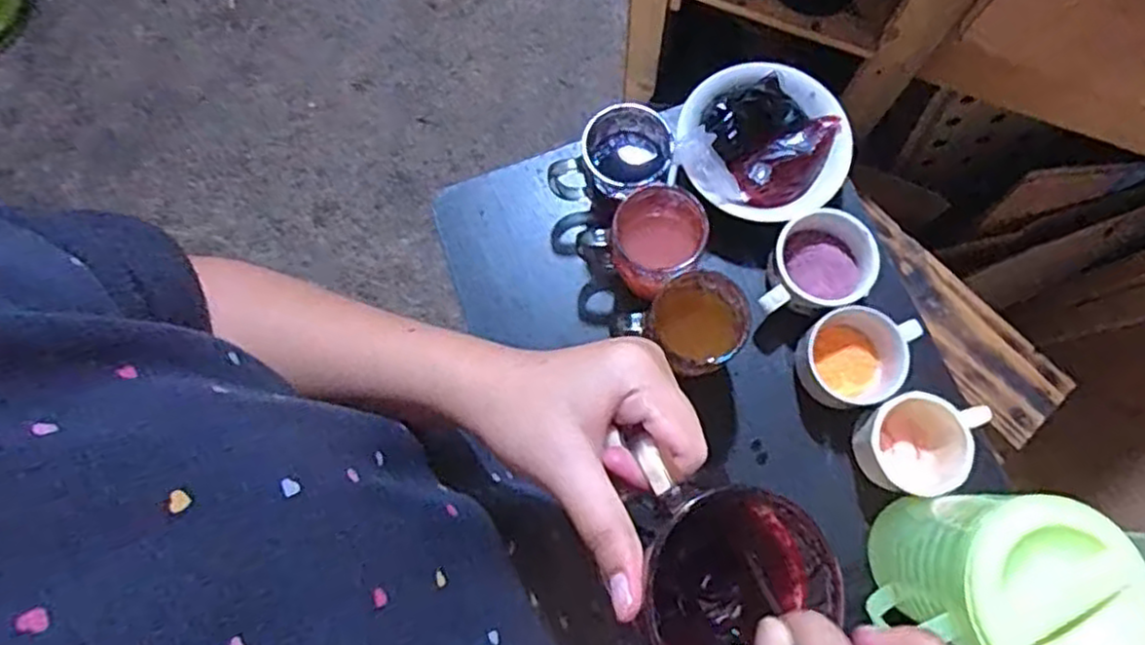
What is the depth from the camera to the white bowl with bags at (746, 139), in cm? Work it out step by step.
Edge pixels: (673, 144), (853, 144)
Actual size parallel to the image plane ≈ 16.6 cm
Apparent size = 853 - 673 = 180 px
Focal length ≈ 710 px
Distance from the camera = focal length · actual size / apparent size = 710 · 16.6 / 180 = 65.5 cm
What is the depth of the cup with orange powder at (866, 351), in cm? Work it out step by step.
Edge pixels: (795, 357), (910, 357)
Actual size parallel to the image plane ≈ 9.9 cm
Apparent size = 910 - 795 = 115 px
Distance from the camera = focal length · actual size / apparent size = 710 · 9.9 / 115 = 61.1 cm
